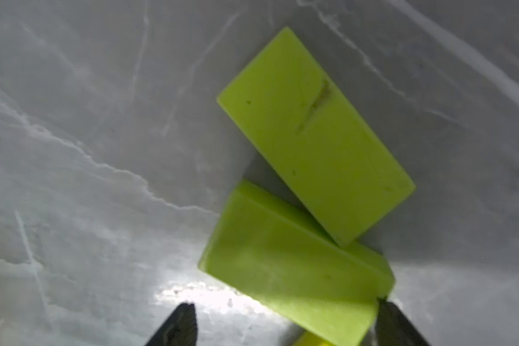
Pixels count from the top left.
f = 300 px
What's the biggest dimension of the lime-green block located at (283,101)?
2.4 in
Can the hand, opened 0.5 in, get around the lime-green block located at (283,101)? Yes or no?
no
